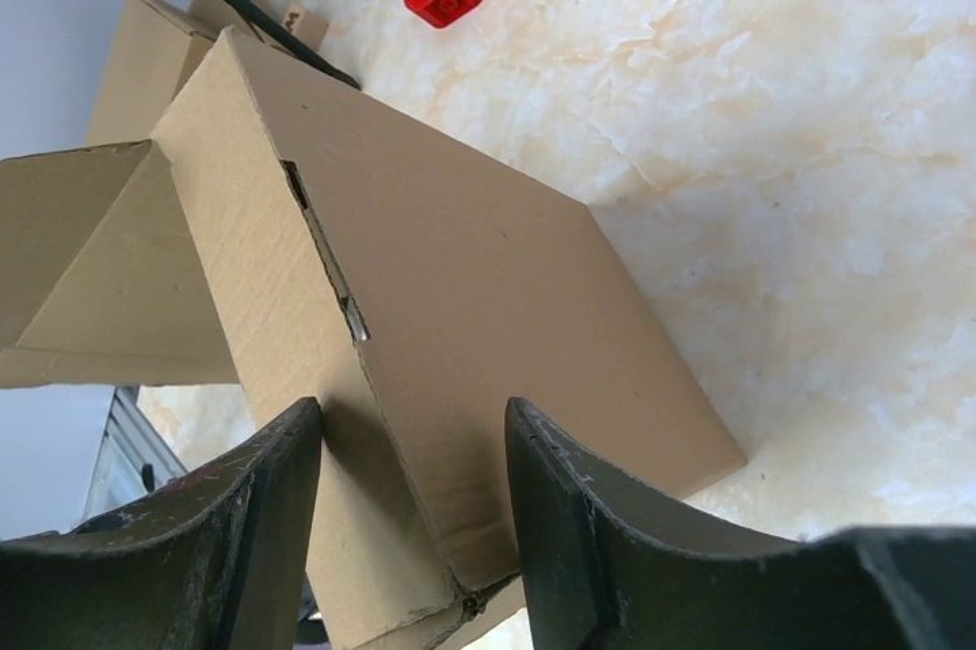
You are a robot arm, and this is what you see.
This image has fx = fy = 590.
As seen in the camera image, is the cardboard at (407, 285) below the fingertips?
no

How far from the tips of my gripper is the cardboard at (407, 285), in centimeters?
approximately 4cm

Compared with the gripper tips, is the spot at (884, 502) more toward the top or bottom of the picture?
bottom

